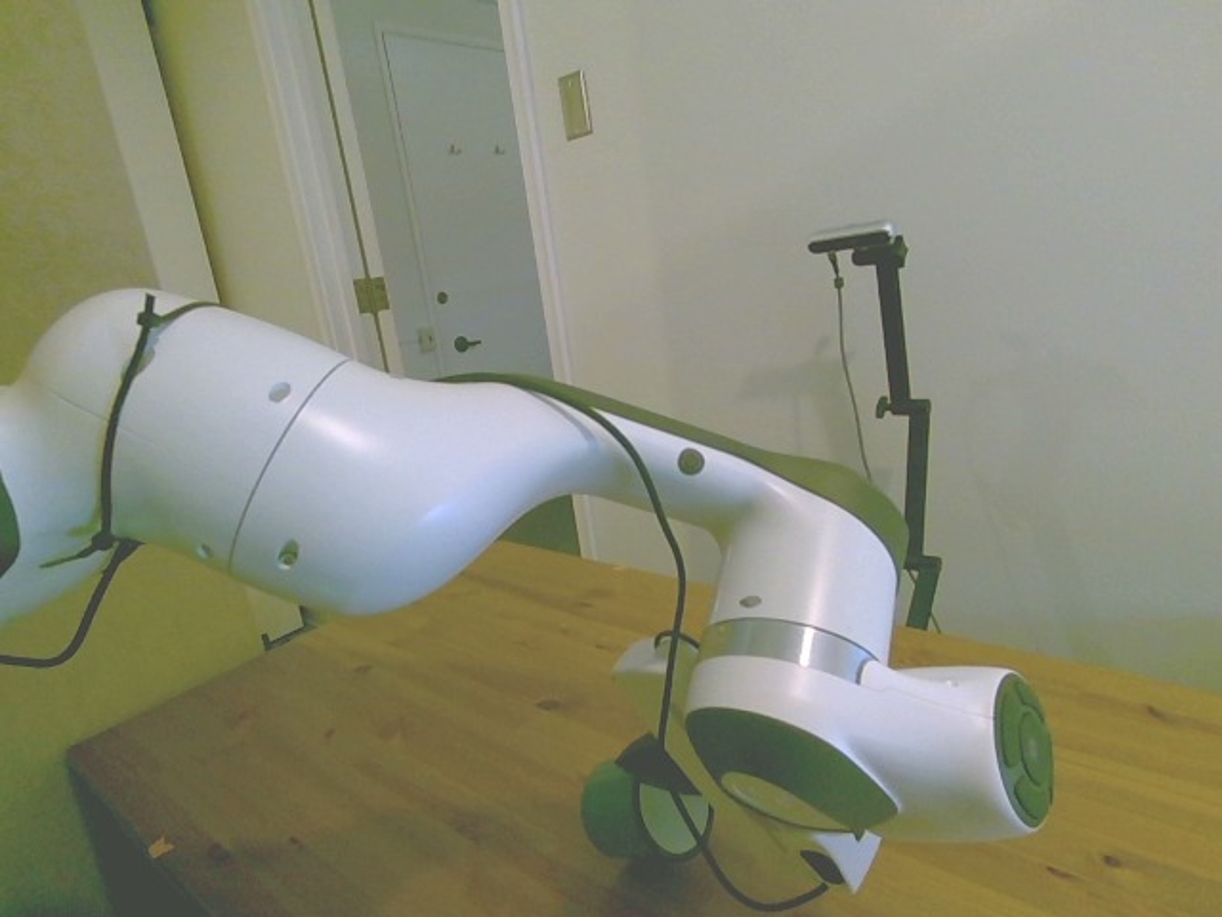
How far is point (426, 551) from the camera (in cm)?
31.4
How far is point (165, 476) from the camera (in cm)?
29.0
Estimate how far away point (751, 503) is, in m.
0.405
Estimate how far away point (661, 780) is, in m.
0.586
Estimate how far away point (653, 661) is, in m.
0.500
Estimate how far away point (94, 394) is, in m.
0.287
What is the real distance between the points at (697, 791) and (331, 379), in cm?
40.8
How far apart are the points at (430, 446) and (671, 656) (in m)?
0.251
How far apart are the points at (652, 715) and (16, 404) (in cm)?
40.1
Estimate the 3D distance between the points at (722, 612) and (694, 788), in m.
0.239
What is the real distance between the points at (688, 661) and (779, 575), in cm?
13.7
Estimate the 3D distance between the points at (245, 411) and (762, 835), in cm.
43.5
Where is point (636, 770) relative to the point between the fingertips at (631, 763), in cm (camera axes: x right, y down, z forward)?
0.4, -0.4, -2.6
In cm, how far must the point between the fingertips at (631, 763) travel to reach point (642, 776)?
2.8
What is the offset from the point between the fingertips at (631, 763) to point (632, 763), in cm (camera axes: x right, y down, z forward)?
0.1, -1.2, -2.9
